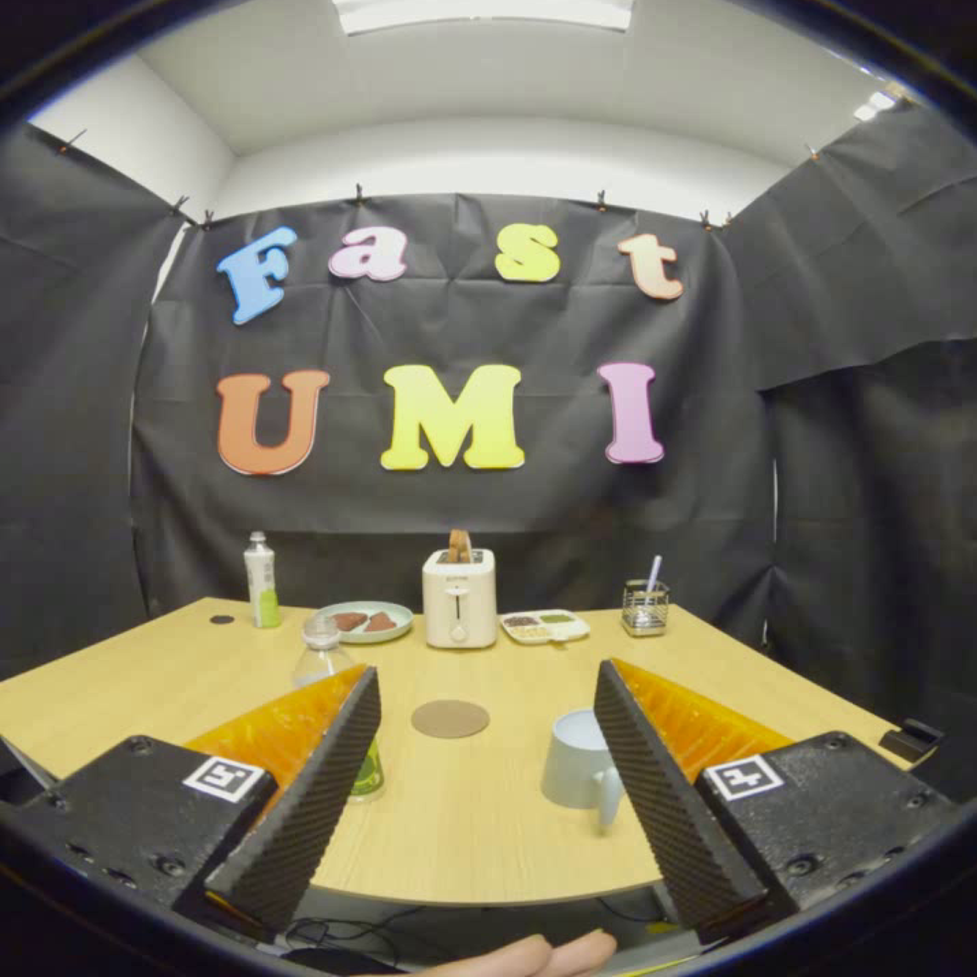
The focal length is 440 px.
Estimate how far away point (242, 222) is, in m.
1.004
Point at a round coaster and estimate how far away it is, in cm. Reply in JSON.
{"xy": [447, 719], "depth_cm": 47.4}
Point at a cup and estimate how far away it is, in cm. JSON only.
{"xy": [581, 780], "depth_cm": 28.5}
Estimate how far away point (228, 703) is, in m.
0.438
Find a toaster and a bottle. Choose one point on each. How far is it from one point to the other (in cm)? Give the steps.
Toaster: pixel (454, 582), depth: about 73.7 cm
Bottle: pixel (258, 558), depth: about 77.8 cm
Difference in the image plane: about 40.0 cm
Depth difference = 77.8 - 73.7 = 4.1 cm
Straight-line distance = sqrt(difference in the image plane^2 + depth difference^2) = sqrt(40.0^2 + 4.1^2) = 40.2 cm
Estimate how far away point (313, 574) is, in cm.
101.1
